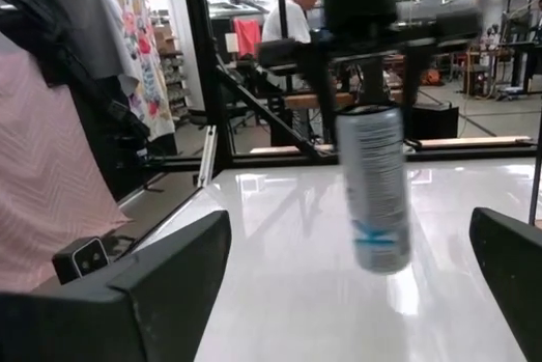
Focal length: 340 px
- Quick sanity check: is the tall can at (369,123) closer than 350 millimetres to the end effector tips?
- yes
